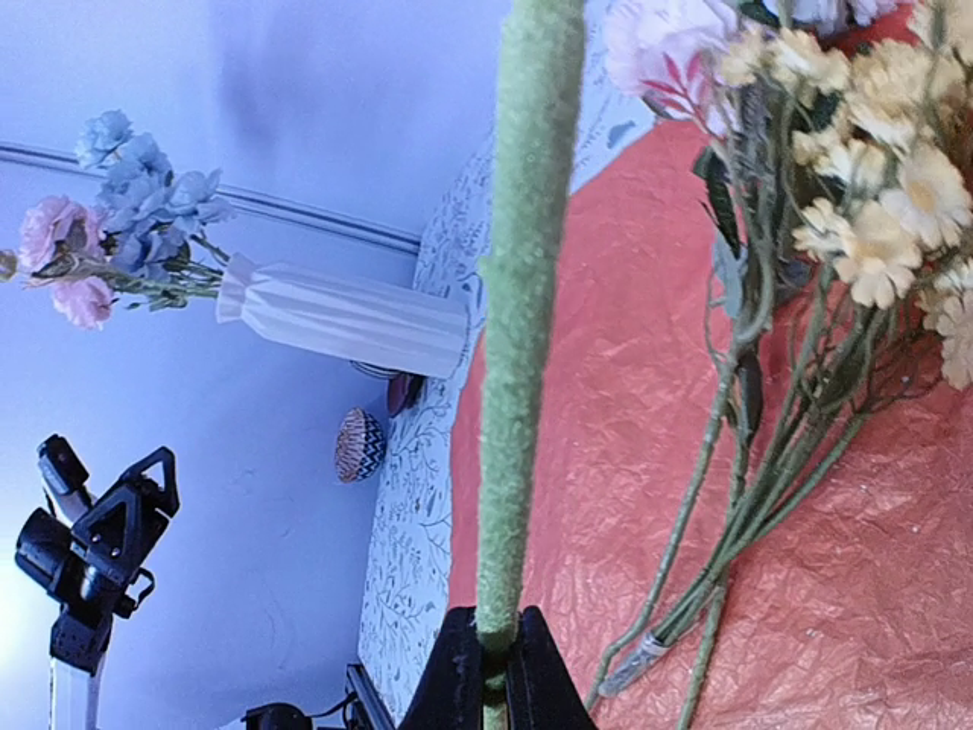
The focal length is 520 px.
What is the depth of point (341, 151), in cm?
68.0
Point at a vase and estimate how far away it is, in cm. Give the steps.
Location: (376, 323)
Edge pixels: (333, 355), (351, 279)
Size in the image = √((351 - 333)² + (355 - 279)²) = 78 px
Physical size ≈ 7.3 cm
Depth = focal length × physical size / size in the image = 520 × 7.3 / 78 = 48.7 cm
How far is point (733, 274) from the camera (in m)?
0.148
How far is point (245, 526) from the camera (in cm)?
71.3
